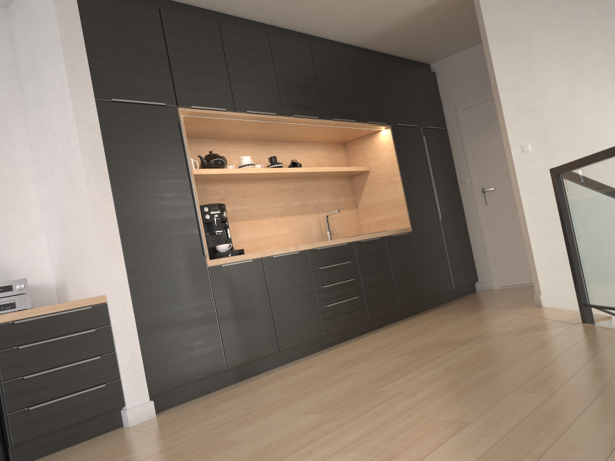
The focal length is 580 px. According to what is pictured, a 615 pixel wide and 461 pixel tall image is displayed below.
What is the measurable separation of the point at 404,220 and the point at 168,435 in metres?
3.59

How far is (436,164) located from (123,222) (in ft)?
13.0

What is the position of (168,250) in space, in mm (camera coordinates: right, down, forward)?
(-874, 128, 3642)

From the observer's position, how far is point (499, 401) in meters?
2.40

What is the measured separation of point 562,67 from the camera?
4.79m

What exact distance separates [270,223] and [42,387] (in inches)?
104

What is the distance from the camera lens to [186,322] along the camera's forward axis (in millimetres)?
3647

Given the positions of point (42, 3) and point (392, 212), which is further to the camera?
point (392, 212)

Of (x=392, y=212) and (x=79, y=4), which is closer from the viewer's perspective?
(x=79, y=4)

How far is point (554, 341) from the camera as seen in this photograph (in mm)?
3312

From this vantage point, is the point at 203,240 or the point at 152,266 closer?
the point at 152,266

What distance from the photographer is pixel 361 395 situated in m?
2.93

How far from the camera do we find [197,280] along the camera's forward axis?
3765mm

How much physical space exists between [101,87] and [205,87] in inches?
32.3

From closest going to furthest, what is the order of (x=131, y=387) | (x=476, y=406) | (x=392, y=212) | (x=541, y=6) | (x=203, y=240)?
(x=476, y=406), (x=131, y=387), (x=203, y=240), (x=541, y=6), (x=392, y=212)

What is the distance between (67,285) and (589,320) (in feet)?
10.7

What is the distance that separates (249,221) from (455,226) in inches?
103

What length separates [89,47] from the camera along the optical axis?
3.49 m

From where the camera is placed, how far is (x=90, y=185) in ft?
10.9

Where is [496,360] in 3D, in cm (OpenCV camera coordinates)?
(102, 70, 314)

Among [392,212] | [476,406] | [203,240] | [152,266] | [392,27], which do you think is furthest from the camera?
[392,212]

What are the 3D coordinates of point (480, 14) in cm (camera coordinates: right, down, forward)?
(142, -177, 481)

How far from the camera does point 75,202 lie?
341 cm
